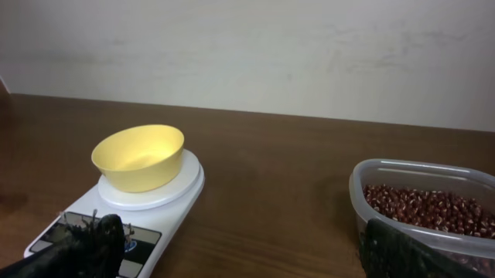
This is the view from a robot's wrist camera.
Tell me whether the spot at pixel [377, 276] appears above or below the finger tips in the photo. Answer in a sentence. The spot at pixel [377, 276] appears below the finger tips in the photo.
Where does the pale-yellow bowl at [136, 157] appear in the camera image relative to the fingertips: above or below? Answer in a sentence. The pale-yellow bowl at [136, 157] appears above the fingertips in the camera image.
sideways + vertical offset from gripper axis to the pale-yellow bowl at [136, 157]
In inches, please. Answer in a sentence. In gripper coordinates, pointing the fingers straight at the pale-yellow bowl at [136, 157] calls for a shift of 6.7 inches to the left and 4.6 inches down.
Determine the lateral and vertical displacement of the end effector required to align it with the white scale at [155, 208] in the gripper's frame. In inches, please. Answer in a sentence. In the gripper's own frame, pointing the fingers straight at the white scale at [155, 208] calls for a shift of 4.5 inches to the left and 5.6 inches down.
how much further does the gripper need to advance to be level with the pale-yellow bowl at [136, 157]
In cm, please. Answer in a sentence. Ignoring sideways offset, the pale-yellow bowl at [136, 157] is ahead of the fingertips along the approach axis by 26.8 centimeters.
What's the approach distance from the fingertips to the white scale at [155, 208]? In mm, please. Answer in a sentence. The approach-axis offset between the TCP and the white scale at [155, 208] is 180 millimeters.
